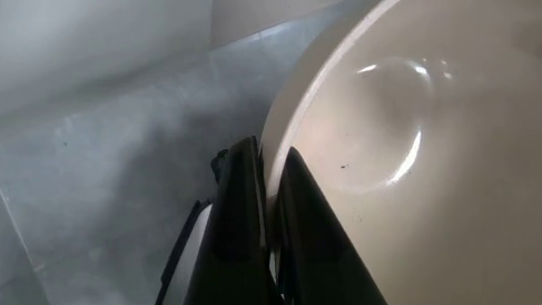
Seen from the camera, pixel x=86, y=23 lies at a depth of 27.3 cm.
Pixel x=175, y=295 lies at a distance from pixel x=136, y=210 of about 23.5 cm.
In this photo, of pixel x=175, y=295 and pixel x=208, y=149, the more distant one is pixel x=208, y=149.
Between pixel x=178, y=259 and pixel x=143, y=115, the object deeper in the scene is pixel x=143, y=115.
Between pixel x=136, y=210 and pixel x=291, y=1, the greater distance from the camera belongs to pixel x=136, y=210.
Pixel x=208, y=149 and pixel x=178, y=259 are 26.0 cm apart.
